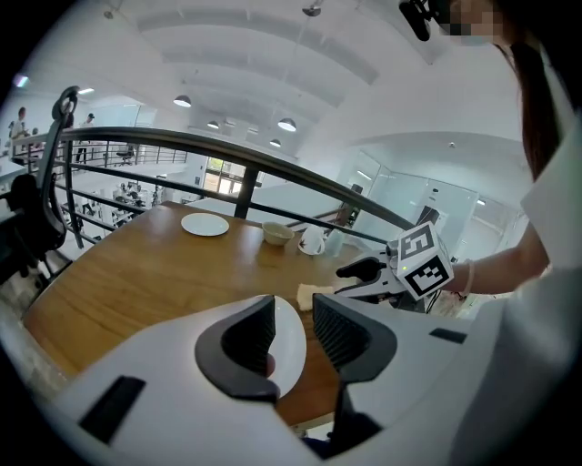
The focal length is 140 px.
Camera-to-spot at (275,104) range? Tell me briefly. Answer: Depth: 11.0 feet.
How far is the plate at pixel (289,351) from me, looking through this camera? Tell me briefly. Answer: Estimated at 0.6 feet.
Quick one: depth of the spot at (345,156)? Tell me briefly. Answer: It's roughly 9.8 feet from the lens.
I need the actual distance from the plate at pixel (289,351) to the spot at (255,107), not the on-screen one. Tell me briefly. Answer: Around 18.6 feet, point to point.
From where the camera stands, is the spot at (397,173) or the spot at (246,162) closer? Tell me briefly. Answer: The spot at (246,162) sits closer.
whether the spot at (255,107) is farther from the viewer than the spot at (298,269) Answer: yep
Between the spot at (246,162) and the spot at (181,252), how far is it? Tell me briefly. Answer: It's about 1.4 feet.
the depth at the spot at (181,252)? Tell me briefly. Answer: 0.9 feet, roughly.
